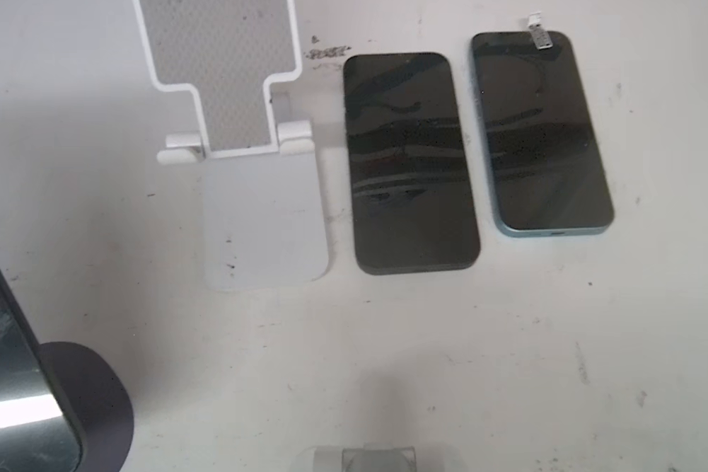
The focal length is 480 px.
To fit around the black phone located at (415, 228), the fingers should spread 70 mm.
